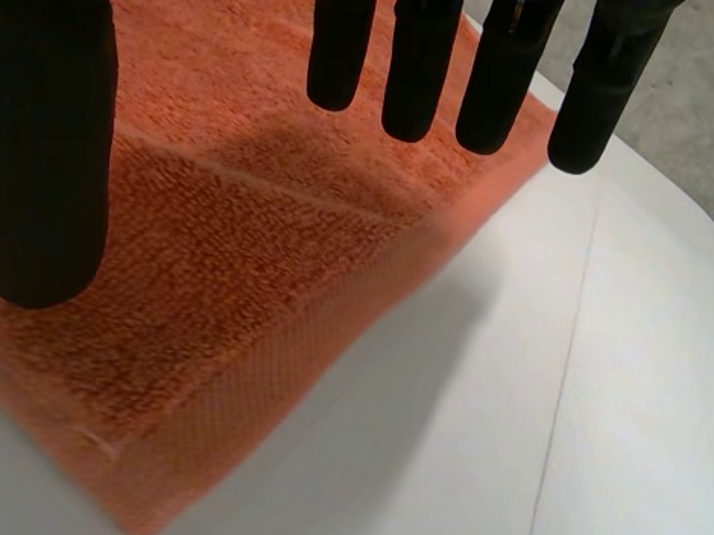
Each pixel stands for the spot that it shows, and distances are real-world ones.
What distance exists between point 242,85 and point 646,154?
473 millimetres

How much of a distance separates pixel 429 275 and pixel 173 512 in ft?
0.379

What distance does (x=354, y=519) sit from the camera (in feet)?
0.392

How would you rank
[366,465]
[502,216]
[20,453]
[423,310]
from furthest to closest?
[502,216], [423,310], [366,465], [20,453]

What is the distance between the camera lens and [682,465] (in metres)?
0.205

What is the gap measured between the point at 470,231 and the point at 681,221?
303 millimetres

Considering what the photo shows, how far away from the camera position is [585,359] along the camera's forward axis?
0.217 metres

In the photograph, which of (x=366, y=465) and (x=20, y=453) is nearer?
(x=20, y=453)

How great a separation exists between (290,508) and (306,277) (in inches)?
2.39

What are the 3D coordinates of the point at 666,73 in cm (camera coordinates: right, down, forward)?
(26.8, -16.8, 52.8)

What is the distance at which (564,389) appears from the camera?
0.195 m

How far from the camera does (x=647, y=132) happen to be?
0.552m

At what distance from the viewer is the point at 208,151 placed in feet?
0.551

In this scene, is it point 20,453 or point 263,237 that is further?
point 263,237

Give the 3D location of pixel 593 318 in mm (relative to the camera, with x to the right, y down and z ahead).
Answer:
(95, 21, 244)

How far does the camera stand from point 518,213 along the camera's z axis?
10.83 inches

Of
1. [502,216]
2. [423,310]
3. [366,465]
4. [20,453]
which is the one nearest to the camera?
[20,453]

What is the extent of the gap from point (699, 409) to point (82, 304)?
233mm

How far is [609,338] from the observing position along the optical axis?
24.0 centimetres

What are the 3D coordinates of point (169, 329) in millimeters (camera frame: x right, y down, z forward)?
(-39, 13, 121)

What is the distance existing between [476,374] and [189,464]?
0.308 ft

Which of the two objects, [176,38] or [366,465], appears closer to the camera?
[366,465]

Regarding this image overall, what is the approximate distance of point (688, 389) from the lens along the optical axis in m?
0.248
